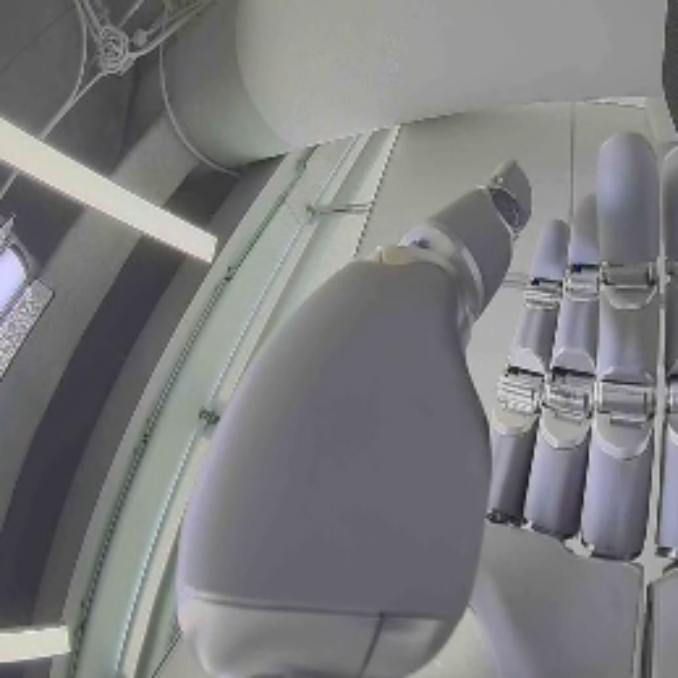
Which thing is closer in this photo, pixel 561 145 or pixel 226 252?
pixel 561 145

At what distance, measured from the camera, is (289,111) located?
147.2 cm

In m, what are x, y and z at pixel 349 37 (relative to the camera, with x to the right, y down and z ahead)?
(-0.016, -0.835, 1.092)

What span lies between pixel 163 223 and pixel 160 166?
0.575m

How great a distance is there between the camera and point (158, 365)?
142.4 centimetres

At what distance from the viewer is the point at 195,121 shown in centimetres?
169.6

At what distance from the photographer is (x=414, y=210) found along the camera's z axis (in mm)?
1423

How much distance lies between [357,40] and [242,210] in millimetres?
996

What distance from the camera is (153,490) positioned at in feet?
4.493

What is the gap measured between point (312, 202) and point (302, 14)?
116.3 centimetres

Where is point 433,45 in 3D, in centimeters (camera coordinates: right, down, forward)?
(25.8, -76.4, 97.4)

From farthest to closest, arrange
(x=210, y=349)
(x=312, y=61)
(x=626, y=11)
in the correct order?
1. (x=210, y=349)
2. (x=312, y=61)
3. (x=626, y=11)

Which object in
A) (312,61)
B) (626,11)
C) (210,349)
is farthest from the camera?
(210,349)

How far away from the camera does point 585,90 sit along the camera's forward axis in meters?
0.810

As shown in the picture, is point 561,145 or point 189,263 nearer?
point 561,145

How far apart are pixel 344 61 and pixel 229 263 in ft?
3.165

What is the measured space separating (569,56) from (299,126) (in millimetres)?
1148

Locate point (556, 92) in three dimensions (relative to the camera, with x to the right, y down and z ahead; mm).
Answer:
(651, -643, 870)

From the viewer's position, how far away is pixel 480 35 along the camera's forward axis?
86.9 cm

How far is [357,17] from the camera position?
1.025m

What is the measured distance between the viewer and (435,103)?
3.751 ft

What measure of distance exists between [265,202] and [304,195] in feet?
1.093

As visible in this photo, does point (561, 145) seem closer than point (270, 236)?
Yes
